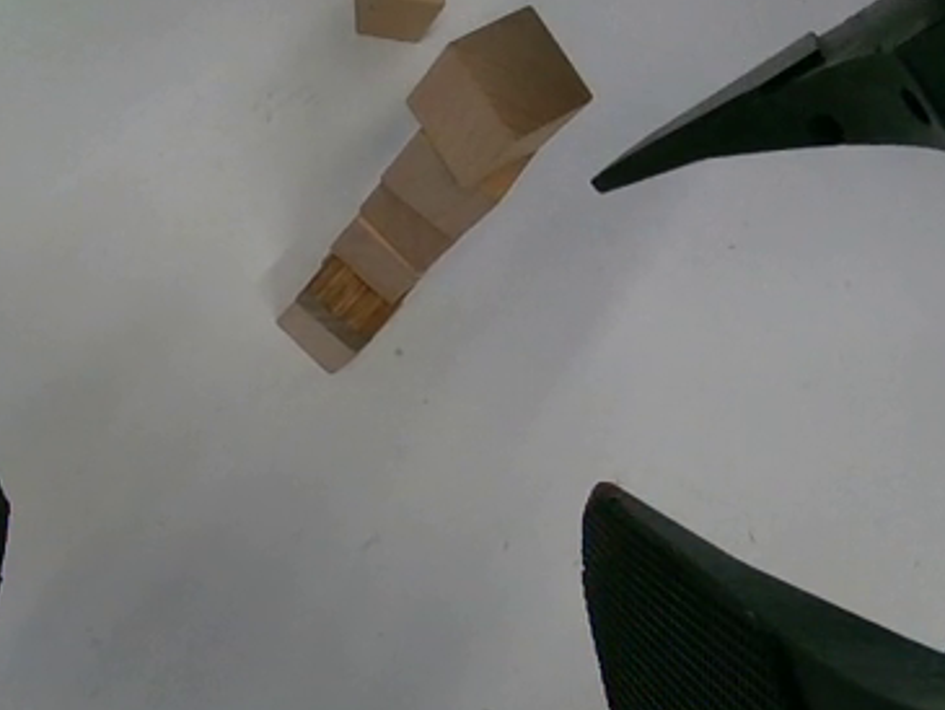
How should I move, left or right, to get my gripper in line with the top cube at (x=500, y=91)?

right

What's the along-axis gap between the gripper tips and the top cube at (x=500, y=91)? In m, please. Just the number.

0.134

